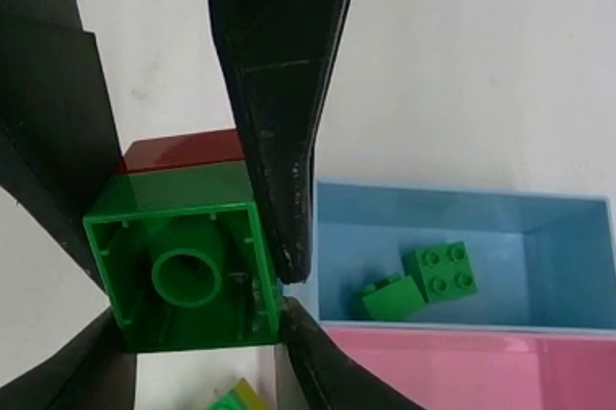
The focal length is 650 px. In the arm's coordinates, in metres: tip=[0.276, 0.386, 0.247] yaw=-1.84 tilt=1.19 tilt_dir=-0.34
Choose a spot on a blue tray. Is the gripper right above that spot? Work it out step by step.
Blue tray: pixel (540, 248)
Where the gripper would land: (207, 315)
Error right in the picture ≈ 0.232 m
Error up in the picture ≈ 0.081 m
Picture right, in the arm's axes = (cos(yaw), sin(yaw)) = (cos(-1.84), sin(-1.84)) = (-0.266, -0.964)
Picture up, in the arm's axes = (-sin(yaw), cos(yaw)) = (0.964, -0.266)
Move = error right · picture right + error up · picture up = 0.232 · (-0.266, -0.964) + 0.081 · (0.964, -0.266) = (0.016, -0.245) m
Target = tip + move = (0.276, 0.386) + (0.016, -0.245) = (0.292, 0.141) m
Length of the move = √(0.016² + (-0.245)²) = 0.246 m
Lined up (within 0.02 m)? 0.246 ≥ 0.02, so no
